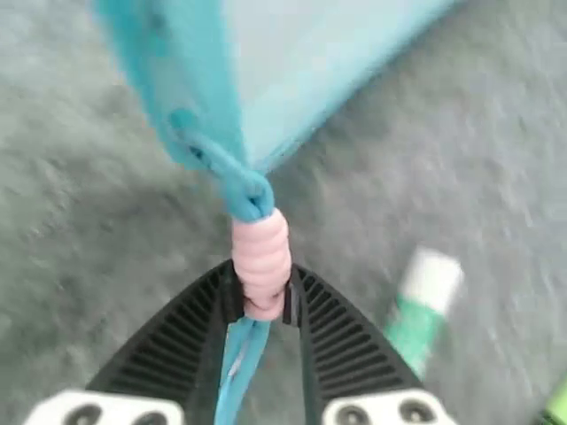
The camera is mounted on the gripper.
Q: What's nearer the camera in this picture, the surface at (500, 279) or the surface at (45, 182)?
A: surface at (45, 182)
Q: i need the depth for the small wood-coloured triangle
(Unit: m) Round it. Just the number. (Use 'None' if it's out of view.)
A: None
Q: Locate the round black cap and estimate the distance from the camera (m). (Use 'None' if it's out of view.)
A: None
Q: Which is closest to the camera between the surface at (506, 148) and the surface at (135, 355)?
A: surface at (135, 355)
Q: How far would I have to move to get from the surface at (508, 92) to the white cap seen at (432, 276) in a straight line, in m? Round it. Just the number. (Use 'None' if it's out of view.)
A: 0.10
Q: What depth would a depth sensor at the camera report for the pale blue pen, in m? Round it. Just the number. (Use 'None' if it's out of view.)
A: None
